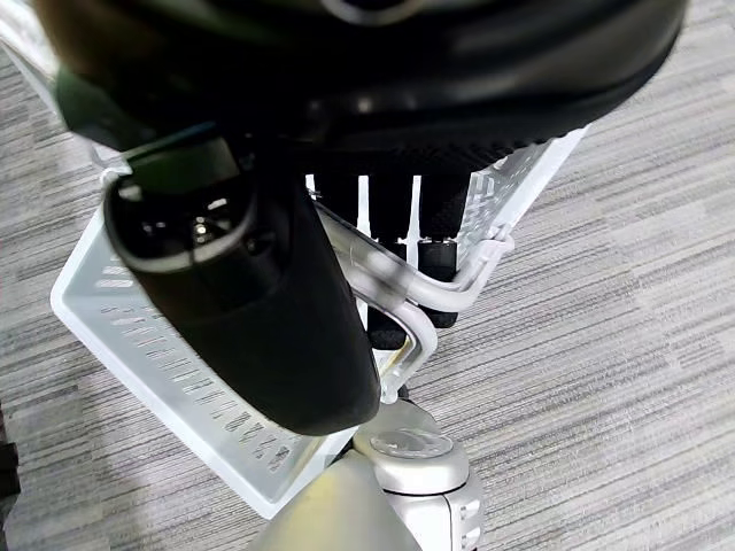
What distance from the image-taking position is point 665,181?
2.083ft

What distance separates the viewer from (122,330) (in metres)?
0.299

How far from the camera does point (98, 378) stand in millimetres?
602

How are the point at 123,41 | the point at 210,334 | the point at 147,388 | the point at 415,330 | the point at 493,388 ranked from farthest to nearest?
1. the point at 493,388
2. the point at 147,388
3. the point at 415,330
4. the point at 210,334
5. the point at 123,41

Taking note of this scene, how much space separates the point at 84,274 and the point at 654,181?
856 millimetres

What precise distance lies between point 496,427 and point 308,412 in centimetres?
56.0

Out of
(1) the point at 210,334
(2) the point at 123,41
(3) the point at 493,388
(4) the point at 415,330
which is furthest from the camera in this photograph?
(3) the point at 493,388

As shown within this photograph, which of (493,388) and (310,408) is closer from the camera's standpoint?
(310,408)

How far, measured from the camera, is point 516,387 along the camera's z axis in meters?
0.570

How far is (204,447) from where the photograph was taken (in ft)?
0.883

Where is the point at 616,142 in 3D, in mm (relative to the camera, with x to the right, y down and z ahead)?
(473, -272, 656)

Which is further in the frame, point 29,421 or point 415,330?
point 29,421

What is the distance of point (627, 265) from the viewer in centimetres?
60.6

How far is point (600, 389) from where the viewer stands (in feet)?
1.852

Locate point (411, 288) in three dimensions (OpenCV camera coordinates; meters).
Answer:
(0.015, 0.001, 0.114)

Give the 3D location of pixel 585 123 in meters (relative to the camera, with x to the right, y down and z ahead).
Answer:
(0.041, -0.030, 0.064)

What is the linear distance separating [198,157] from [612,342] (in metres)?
0.693

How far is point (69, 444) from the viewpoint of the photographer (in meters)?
0.579

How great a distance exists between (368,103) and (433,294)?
75 millimetres

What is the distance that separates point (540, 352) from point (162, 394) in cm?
54.6

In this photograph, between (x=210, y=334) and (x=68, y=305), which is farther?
(x=68, y=305)

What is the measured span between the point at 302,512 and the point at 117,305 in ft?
0.871

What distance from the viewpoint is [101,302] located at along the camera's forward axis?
30.2cm
